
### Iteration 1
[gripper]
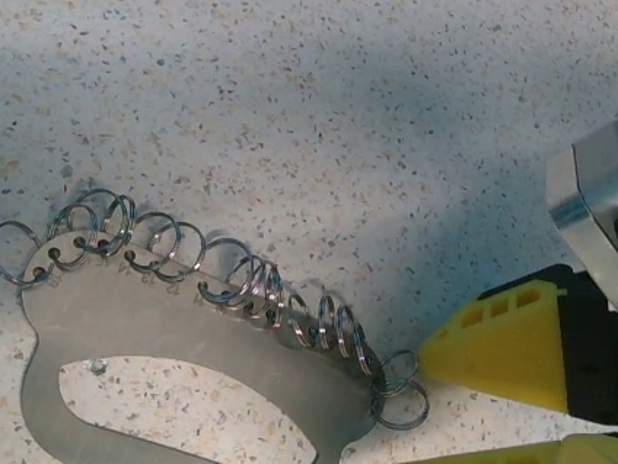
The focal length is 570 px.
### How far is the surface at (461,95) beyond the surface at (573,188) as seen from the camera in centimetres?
16


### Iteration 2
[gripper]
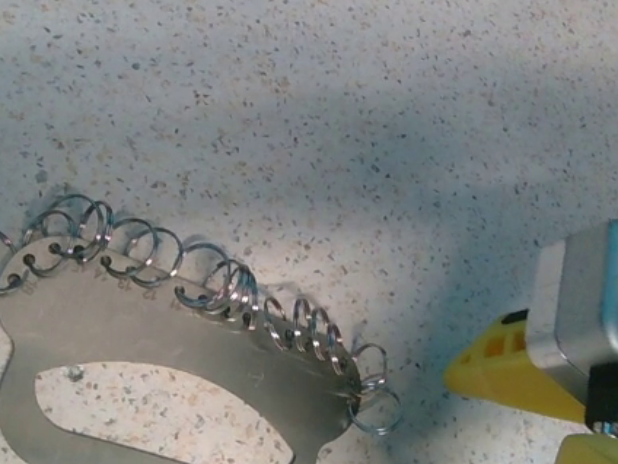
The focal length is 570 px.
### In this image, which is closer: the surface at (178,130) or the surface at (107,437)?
surface at (107,437)

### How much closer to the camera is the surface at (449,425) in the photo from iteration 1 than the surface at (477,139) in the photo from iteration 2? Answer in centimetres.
7

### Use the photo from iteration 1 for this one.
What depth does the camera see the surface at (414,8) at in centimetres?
31

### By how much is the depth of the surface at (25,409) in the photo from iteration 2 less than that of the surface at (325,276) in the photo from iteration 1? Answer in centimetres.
6

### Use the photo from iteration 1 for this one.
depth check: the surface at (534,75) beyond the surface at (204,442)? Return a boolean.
True

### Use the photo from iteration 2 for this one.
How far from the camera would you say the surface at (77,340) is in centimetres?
19

